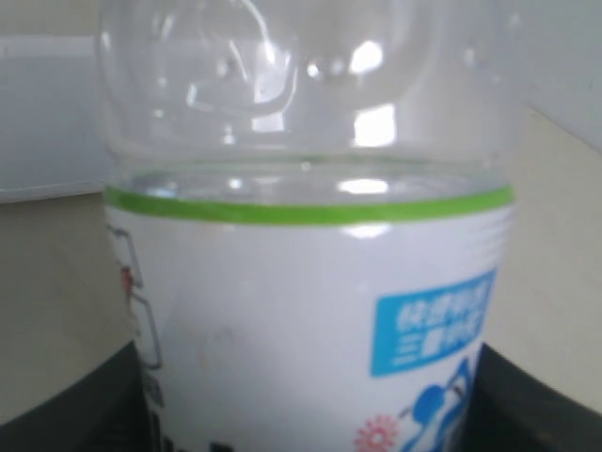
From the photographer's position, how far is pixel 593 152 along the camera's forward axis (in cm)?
43.5

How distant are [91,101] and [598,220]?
0.394 metres

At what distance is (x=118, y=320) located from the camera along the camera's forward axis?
0.734 feet

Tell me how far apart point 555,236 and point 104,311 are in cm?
29.6

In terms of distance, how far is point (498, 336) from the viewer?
0.841ft

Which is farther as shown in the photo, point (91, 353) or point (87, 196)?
point (87, 196)

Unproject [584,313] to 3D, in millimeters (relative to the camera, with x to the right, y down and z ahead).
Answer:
(171, 65, 280)

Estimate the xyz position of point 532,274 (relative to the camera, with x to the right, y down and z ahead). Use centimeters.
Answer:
(14.9, 4.4, 29.8)

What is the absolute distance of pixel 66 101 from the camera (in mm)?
347

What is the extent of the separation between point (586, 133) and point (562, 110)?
3.3 centimetres

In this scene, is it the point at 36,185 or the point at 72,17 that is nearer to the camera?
the point at 36,185

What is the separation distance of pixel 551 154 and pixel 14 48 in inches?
18.41

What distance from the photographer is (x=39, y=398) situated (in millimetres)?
191

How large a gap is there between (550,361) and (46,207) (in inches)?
11.47

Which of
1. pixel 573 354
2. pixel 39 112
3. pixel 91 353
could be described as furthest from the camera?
pixel 39 112

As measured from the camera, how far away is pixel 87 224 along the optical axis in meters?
0.264

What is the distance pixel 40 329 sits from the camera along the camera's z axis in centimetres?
21.4

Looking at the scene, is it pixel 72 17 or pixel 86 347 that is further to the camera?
pixel 72 17

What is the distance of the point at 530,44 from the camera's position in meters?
0.469

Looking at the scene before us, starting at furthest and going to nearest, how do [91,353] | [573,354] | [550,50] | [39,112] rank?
[550,50], [39,112], [573,354], [91,353]

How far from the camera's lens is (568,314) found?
0.908ft

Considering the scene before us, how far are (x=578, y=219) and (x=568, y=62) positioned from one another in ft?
0.569

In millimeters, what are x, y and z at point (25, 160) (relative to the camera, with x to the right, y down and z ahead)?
(-171, -28, 293)
